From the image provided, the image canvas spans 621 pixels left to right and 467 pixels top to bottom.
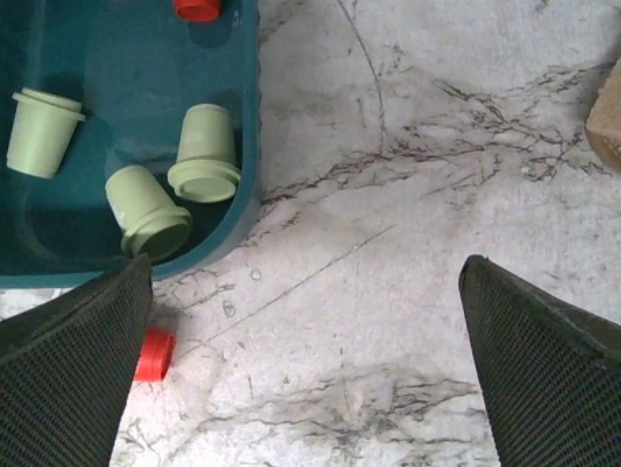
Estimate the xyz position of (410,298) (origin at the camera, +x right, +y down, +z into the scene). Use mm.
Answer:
(49, 32, 265)

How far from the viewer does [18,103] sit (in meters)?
0.278

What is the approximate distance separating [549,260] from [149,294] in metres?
0.194

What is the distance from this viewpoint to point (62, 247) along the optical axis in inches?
11.49

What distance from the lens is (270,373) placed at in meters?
0.269

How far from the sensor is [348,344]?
10.47 inches

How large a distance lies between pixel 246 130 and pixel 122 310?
0.114m

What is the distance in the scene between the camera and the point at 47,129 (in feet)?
0.911

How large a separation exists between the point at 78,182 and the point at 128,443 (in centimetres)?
14.1

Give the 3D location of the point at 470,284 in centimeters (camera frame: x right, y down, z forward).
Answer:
(4.2, 1.3, 14.2)

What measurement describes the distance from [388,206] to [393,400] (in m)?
0.095

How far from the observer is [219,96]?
0.293 metres

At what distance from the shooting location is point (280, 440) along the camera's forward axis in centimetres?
26.3

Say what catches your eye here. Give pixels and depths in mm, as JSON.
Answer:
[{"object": "basket", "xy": [246, 83], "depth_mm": 224}]

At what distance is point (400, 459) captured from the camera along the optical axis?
0.254m

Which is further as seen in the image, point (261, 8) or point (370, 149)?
point (261, 8)

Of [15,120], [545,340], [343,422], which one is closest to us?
[545,340]

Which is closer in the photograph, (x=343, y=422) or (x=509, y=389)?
(x=509, y=389)
